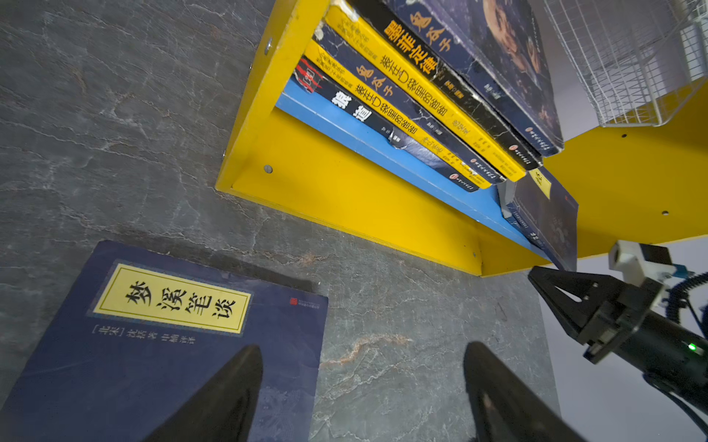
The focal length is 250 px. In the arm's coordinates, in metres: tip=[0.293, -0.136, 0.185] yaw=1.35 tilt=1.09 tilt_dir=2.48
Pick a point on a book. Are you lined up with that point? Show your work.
Book: at (156, 318)
Spot straight below the gripper: (229, 356)
Gap right in the picture ≈ -0.060 m
Gap up in the picture ≈ 0.024 m
Picture right, in the arm's axes = (cos(yaw), sin(yaw)) = (cos(1.35), sin(1.35)) = (0.219, 0.976)
Picture up, in the arm's axes = (-sin(yaw), cos(yaw)) = (-0.976, 0.219)
Move = gap right · picture right + gap up · picture up = -0.060 · (0.219, 0.976) + 0.024 · (-0.976, 0.219) = (-0.037, -0.053) m
New position = tip + move = (0.293, -0.136) + (-0.037, -0.053) = (0.256, -0.189) m
Distance to move = √((-0.037)² + (-0.053)²) = 0.065 m
Lined up (within 0.02 m)? 0.065 ≥ 0.02, so no
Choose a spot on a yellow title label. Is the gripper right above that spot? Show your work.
Yellow title label: at (146, 295)
Spot straight below the gripper: (229, 356)
Gap right in the picture ≈ -0.069 m
Gap up in the picture ≈ 0.037 m
Picture right, in the arm's axes = (cos(yaw), sin(yaw)) = (cos(1.35), sin(1.35)) = (0.219, 0.976)
Picture up, in the arm's axes = (-sin(yaw), cos(yaw)) = (-0.976, 0.219)
Move = gap right · picture right + gap up · picture up = -0.069 · (0.219, 0.976) + 0.037 · (-0.976, 0.219) = (-0.051, -0.059) m
New position = tip + move = (0.293, -0.136) + (-0.051, -0.059) = (0.242, -0.195) m
Distance to move = √((-0.051)² + (-0.059)²) = 0.078 m
Lined up (within 0.02 m)? 0.078 ≥ 0.02, so no
